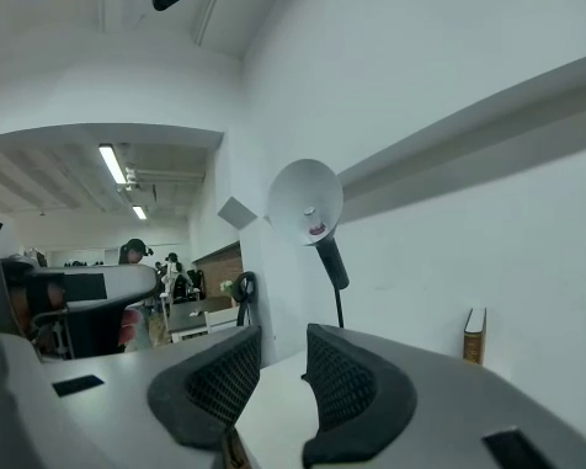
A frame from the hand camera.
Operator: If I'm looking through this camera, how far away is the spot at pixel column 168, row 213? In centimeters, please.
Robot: 523.8 cm
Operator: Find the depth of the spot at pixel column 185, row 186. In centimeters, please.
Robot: 380.5 cm
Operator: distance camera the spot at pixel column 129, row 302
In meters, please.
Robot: 0.113 m
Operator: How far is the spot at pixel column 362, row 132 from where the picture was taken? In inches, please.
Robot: 20.9 in
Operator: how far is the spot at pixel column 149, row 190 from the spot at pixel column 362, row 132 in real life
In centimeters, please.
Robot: 415.0 cm
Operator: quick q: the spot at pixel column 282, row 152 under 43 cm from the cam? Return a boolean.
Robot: false
